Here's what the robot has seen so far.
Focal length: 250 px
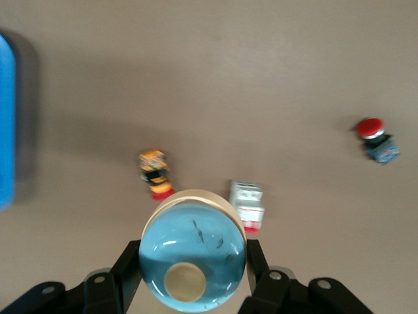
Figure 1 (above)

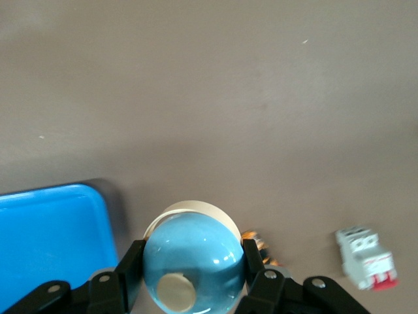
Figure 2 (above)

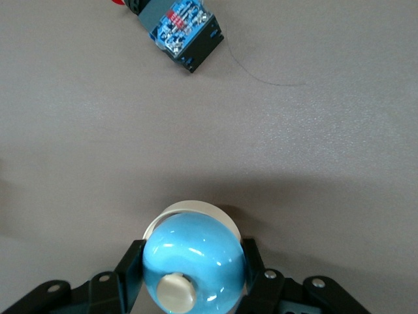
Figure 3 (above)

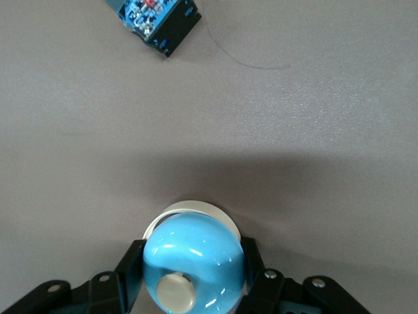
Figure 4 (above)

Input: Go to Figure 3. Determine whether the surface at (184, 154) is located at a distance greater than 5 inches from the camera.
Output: yes
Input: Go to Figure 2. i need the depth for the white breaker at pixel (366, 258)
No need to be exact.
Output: The camera is 13 inches from the white breaker at pixel (366, 258).
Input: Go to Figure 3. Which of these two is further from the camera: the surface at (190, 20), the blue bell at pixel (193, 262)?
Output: The surface at (190, 20) is more distant.
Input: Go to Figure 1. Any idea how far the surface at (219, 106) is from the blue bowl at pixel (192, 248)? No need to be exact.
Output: Around 12 inches, point to point.
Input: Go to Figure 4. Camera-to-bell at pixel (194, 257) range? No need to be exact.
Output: Around 5 inches.
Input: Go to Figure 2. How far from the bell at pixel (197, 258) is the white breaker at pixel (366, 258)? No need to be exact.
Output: Roughly 13 inches.
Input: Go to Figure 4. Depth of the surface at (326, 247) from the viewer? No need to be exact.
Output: It's 6 inches away.
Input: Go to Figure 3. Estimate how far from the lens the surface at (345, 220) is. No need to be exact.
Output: Looks like 6 inches.
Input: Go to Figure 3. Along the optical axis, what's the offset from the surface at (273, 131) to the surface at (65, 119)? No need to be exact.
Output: Around 2 inches deeper.
